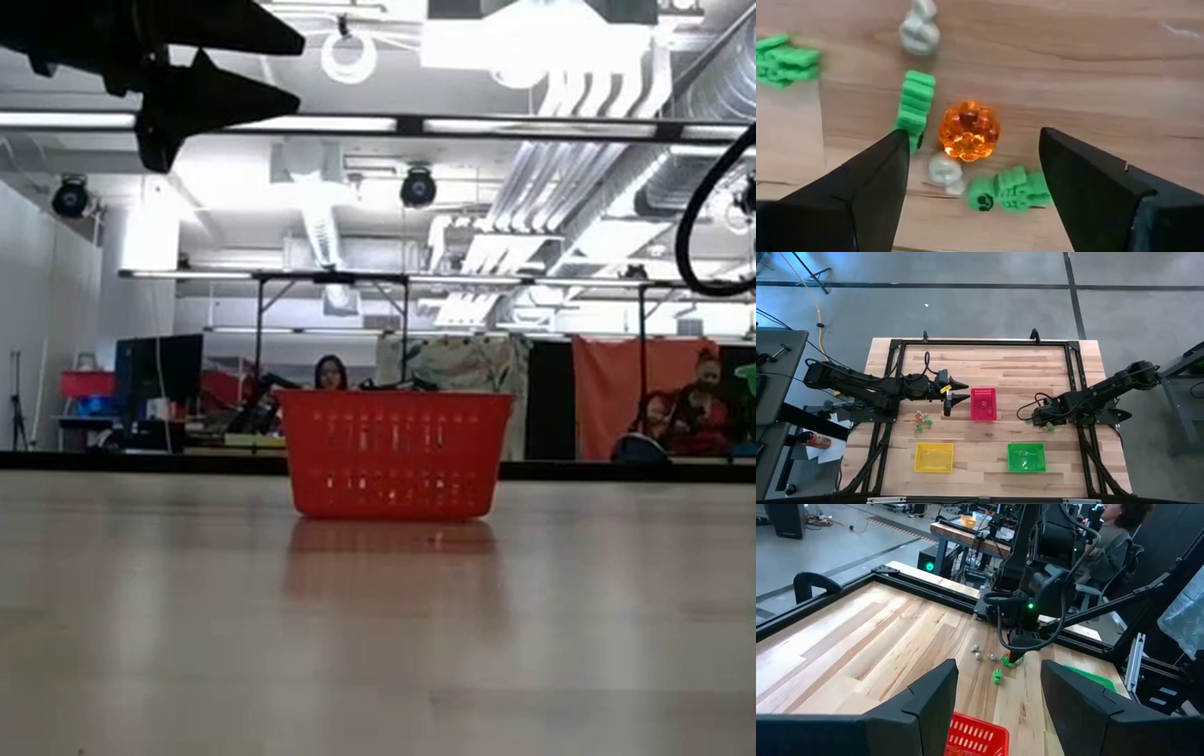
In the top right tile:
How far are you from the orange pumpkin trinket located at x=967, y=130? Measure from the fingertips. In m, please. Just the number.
0.006
